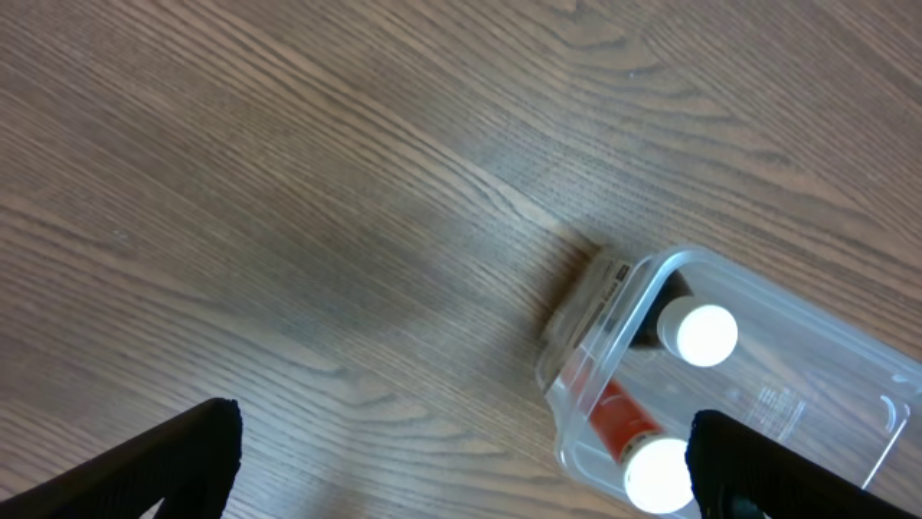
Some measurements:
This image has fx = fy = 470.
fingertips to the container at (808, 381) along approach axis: 20.9 cm
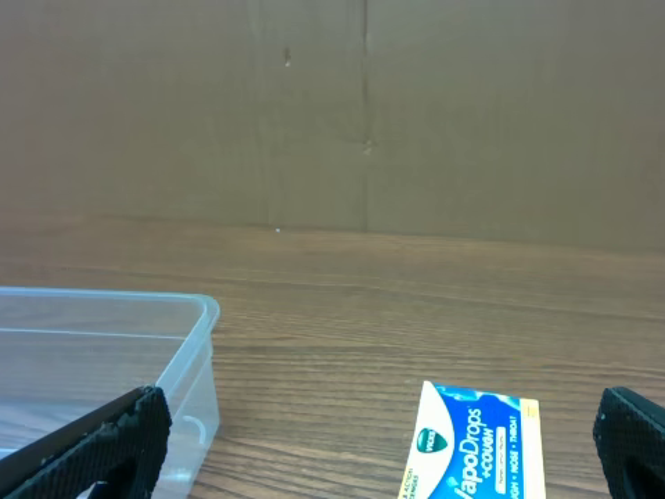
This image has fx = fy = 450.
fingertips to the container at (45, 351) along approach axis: 20.3 cm
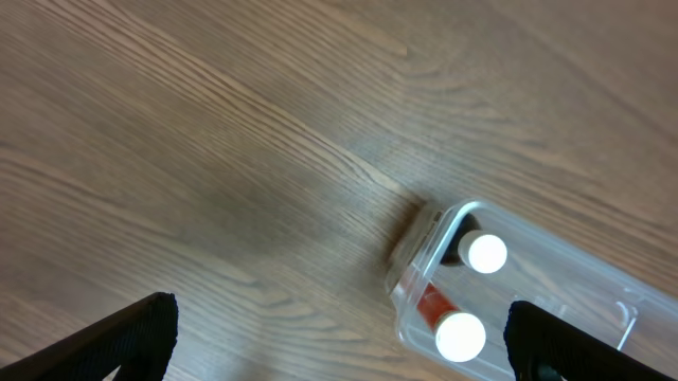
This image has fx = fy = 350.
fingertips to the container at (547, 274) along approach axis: 23.7 cm
